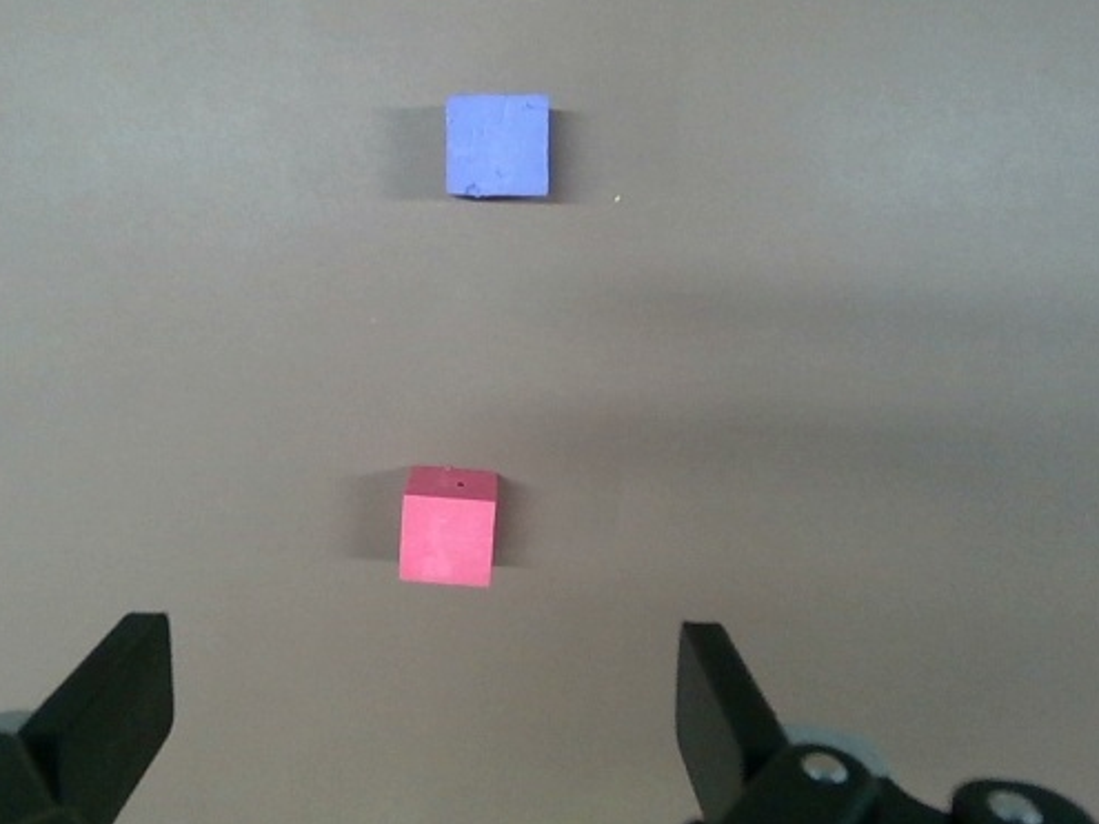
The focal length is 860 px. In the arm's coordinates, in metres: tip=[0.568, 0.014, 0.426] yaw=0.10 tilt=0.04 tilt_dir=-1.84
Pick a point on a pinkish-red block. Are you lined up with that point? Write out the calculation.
Pinkish-red block: at (451, 503)
Spot straight below the gripper: (474, 357)
Error right in the picture ≈ -0.015 m
Error up in the picture ≈ -0.086 m
Picture right, in the arm's axes = (cos(yaw), sin(yaw)) = (cos(0.10), sin(0.10)) = (0.995, 0.100)
Picture up, in the arm's axes = (-sin(yaw), cos(yaw)) = (-0.100, 0.995)
Move = error right × picture right + error up × picture up = -0.015 × (0.995, 0.100) + (-0.086) × (-0.100, 0.995) = (-0.006, -0.087) m
Target = tip + move = (0.568, 0.014) + (-0.006, -0.087) = (0.562, -0.073) m
Length of the move = √((-0.006)² + (-0.087)²) = 0.087 m
Lined up (within 0.02 m)? 0.087 ≥ 0.02, so no
